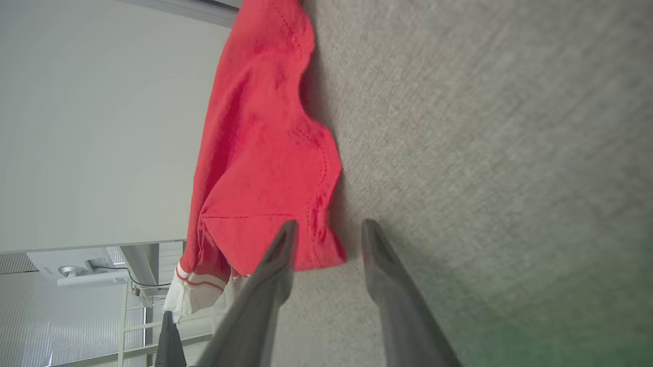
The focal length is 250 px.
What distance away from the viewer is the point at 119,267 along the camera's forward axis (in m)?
1.682

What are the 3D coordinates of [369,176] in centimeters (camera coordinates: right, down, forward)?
(1.8, -1.2, 10.8)

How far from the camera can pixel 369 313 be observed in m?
0.114

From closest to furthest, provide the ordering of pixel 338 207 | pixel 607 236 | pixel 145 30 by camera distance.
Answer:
pixel 607 236 → pixel 338 207 → pixel 145 30

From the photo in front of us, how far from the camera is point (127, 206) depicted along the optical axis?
939mm

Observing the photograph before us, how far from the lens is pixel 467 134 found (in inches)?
2.83

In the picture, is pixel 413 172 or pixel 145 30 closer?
pixel 413 172

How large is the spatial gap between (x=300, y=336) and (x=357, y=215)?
0.379ft

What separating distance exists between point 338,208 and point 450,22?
86 millimetres

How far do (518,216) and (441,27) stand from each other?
61 mm

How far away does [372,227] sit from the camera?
0.320 feet

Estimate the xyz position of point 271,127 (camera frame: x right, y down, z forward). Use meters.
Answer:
(-0.034, -0.048, 0.159)

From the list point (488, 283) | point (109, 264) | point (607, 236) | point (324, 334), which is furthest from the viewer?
point (109, 264)

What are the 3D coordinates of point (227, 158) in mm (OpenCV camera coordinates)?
(-82, -37, 208)

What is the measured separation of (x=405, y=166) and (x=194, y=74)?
748 millimetres

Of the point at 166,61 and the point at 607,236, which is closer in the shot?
the point at 607,236

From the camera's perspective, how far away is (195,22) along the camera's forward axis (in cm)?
56.6

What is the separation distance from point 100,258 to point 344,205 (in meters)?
2.082

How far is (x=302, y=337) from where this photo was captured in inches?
7.05

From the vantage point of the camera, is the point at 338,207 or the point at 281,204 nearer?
the point at 338,207

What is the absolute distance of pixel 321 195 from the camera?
0.443ft

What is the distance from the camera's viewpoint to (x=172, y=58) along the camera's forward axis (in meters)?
0.609

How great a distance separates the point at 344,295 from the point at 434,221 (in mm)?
69
